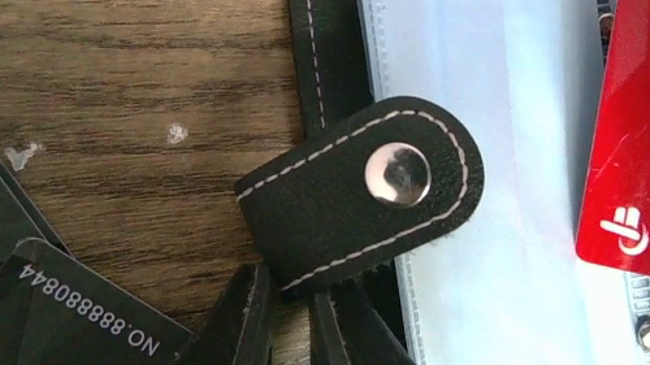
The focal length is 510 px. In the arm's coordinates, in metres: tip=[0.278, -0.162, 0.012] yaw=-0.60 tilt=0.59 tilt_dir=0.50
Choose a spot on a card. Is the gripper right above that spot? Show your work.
Card: pixel (53, 339)
Going straight down, the gripper lands at: (285, 286)
Offset right in the picture ≈ -0.041 m
Offset up in the picture ≈ -0.005 m
Picture right, in the arm's axes = (cos(yaw), sin(yaw)) = (cos(-0.60), sin(-0.60)) = (0.825, -0.565)
Picture up, in the arm's axes = (-sin(yaw), cos(yaw)) = (0.565, 0.825)
Move = offset right × picture right + offset up × picture up = -0.041 × (0.825, -0.565) + (-0.005) × (0.565, 0.825) = (-0.037, 0.019) m
Goal = tip + move = (0.278, -0.162) + (-0.037, 0.019) = (0.241, -0.143) m
Distance to move = √((-0.037)² + 0.019²) = 0.042 m
Lined up (within 0.02 m)? 0.042 ≥ 0.02, so no
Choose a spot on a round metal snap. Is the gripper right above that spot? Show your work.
Round metal snap: pixel (397, 170)
Going straight down, the gripper lands at: (285, 286)
Offset right in the picture ≈ 0.007 m
Offset up in the picture ≈ 0.023 m
Picture right, in the arm's axes = (cos(yaw), sin(yaw)) = (cos(-0.60), sin(-0.60)) = (0.825, -0.565)
Picture up, in the arm's axes = (-sin(yaw), cos(yaw)) = (0.565, 0.825)
Move = offset right × picture right + offset up × picture up = 0.007 × (0.825, -0.565) + 0.023 × (0.565, 0.825) = (0.019, 0.015) m
Goal = tip + move = (0.278, -0.162) + (0.019, 0.015) = (0.297, -0.147) m
Distance to move = √(0.019² + 0.015²) = 0.024 m
Lined up (within 0.02 m)? 0.024 ≥ 0.02, so no
